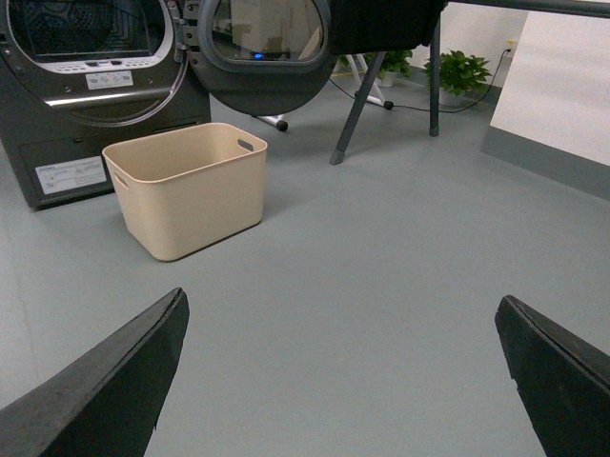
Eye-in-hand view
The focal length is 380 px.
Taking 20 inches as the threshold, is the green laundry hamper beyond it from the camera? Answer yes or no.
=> No green laundry hamper visible
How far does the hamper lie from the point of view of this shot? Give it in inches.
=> 35.5
